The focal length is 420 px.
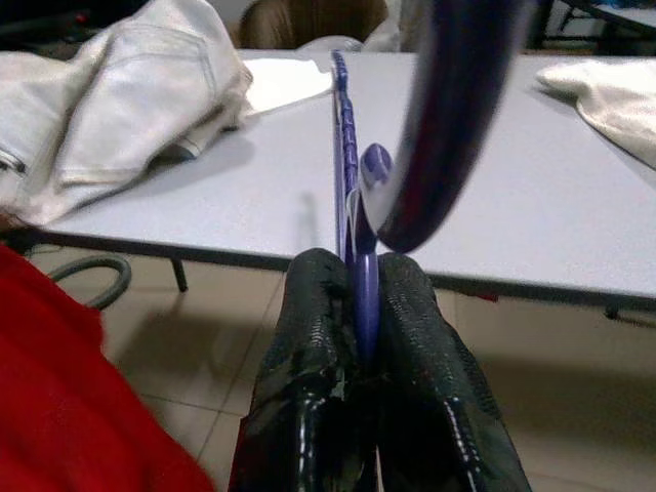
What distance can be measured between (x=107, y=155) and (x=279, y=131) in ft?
0.653

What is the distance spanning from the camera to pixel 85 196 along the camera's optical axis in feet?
1.085

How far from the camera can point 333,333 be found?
2.53 inches

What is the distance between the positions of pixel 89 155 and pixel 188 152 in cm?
8.6

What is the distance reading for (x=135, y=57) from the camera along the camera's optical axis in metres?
0.363

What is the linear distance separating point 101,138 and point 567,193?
398 millimetres

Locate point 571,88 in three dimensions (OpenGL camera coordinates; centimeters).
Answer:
(32.8, 20.7, -56.1)

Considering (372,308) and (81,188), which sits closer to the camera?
(372,308)

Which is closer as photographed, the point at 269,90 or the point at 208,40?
the point at 208,40

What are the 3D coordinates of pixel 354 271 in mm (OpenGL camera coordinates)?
(5, -5, -76)

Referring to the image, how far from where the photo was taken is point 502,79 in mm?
64

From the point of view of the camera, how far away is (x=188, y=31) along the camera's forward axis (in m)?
0.383

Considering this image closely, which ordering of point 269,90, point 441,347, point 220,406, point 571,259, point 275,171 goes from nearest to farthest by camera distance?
point 441,347 → point 571,259 → point 275,171 → point 269,90 → point 220,406

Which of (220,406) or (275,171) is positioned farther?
(220,406)

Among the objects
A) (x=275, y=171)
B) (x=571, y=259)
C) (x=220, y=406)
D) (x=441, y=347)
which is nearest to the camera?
(x=441, y=347)

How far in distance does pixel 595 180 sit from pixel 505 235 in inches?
5.69

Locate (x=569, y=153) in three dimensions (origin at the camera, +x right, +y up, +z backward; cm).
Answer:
(25.4, 9.3, -43.7)

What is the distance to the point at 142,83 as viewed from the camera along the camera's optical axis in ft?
1.175

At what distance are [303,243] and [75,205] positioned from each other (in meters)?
0.186

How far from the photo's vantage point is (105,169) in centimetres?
34.0

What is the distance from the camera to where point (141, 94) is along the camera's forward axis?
0.357 meters

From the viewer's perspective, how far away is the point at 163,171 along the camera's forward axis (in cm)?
40.0

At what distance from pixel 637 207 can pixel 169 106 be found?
407 millimetres
